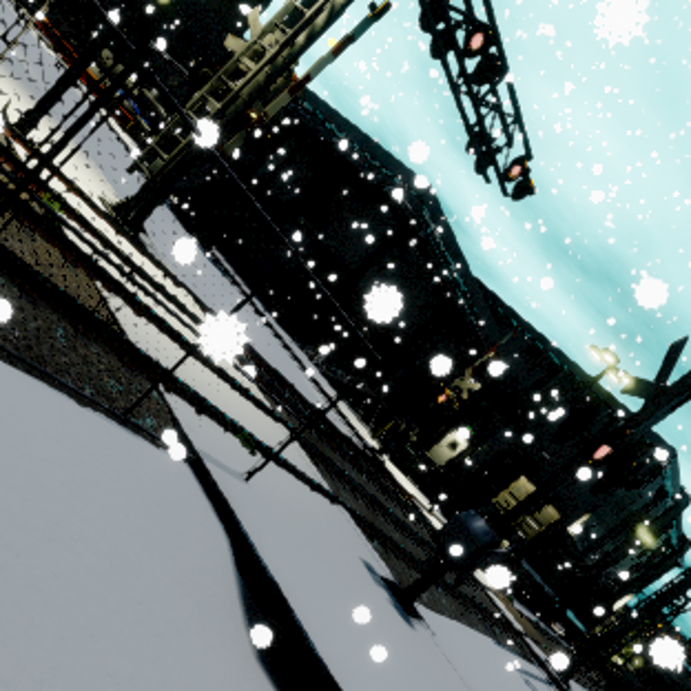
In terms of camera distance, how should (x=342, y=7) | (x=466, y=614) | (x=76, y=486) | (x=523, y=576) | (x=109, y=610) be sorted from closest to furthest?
(x=109, y=610) < (x=76, y=486) < (x=342, y=7) < (x=466, y=614) < (x=523, y=576)

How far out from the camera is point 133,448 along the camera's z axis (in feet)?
19.3

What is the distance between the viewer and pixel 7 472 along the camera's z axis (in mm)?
3860

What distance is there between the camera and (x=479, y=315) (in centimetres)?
5006

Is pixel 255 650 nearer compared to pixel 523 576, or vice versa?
pixel 255 650

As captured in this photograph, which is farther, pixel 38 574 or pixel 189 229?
pixel 189 229

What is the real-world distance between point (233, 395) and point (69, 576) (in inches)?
295

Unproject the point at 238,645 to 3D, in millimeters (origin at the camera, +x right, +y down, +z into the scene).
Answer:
(-880, 2490, 5474)

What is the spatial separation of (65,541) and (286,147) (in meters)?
45.3

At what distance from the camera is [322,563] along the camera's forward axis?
781 centimetres

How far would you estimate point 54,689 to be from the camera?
3120 millimetres

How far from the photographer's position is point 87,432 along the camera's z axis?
207 inches

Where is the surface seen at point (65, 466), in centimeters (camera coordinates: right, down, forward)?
(-190, 82, 452)

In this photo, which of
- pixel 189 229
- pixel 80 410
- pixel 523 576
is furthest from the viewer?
pixel 189 229

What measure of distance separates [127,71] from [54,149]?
2.06 feet

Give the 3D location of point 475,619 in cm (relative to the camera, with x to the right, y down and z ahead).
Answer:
(333, 714, 1802)

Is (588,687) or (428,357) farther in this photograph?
(428,357)

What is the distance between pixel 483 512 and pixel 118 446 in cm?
640

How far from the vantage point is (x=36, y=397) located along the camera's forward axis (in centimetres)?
491

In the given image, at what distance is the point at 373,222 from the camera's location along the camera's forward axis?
42.1 metres

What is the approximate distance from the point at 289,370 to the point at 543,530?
14.0 m

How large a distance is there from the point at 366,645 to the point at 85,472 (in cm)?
364

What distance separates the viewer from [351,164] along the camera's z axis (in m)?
42.4
